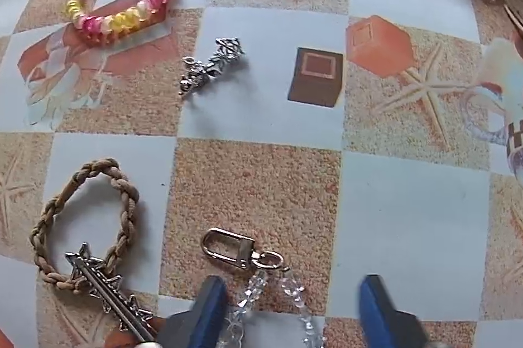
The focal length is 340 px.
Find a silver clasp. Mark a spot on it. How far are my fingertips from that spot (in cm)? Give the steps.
Where the fingertips would meet: at (293, 294), depth: about 12.9 cm
Silver clasp: at (245, 255), depth: about 12.6 cm
Forward = object depth - fingertip depth = 12.6 - 12.9 = -0.3 cm
Right of the fingertips: about -1.8 cm
Down from the fingertips: about -1.6 cm
Total distance = sqrt(forward^2 + right^2 + down^2) = sqrt((-0.3)^2 + (-1.8)^2 + (-1.6)^2) = 2.4 cm
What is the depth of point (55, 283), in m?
0.120
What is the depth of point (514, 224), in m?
0.127
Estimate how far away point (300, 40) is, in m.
0.136
